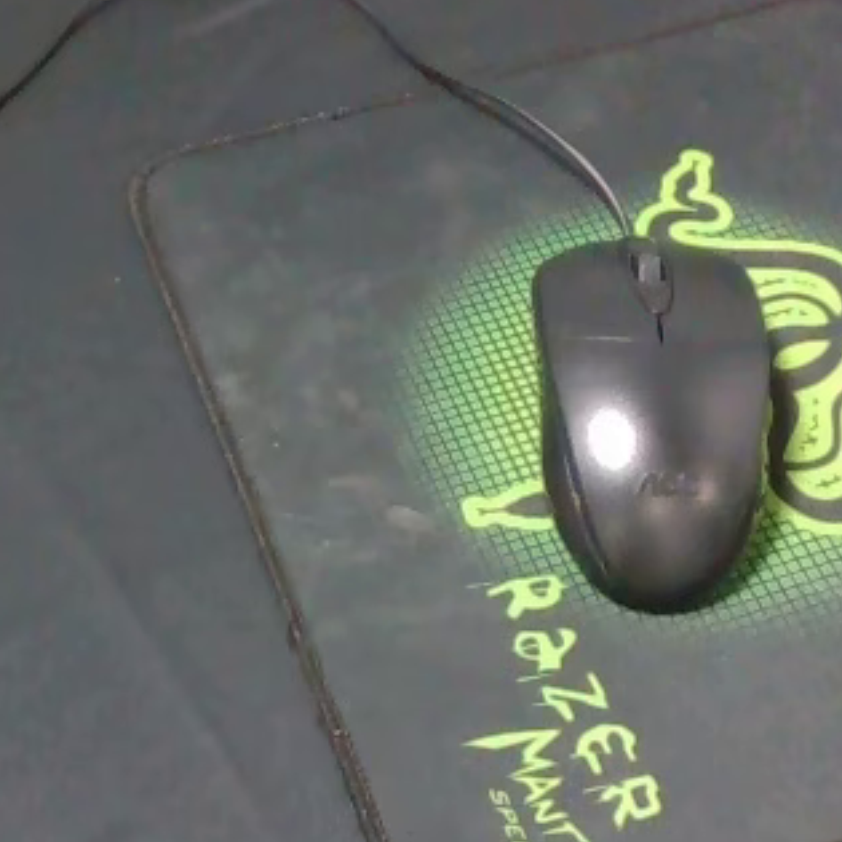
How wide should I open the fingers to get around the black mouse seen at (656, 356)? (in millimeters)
About 53 mm
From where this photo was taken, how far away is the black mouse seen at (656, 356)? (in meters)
About 0.402 m
